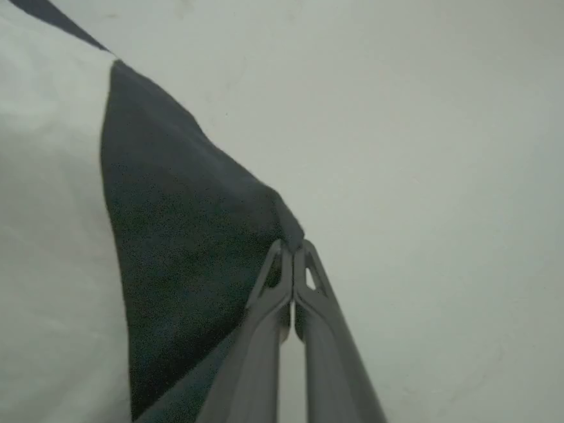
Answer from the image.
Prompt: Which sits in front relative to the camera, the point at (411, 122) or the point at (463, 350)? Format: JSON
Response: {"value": "point at (463, 350)"}

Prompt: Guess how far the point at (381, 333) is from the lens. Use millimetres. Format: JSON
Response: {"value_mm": 203}

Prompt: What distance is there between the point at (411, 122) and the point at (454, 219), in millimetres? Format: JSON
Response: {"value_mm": 87}

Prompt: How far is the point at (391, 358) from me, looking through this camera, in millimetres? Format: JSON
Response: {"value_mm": 202}

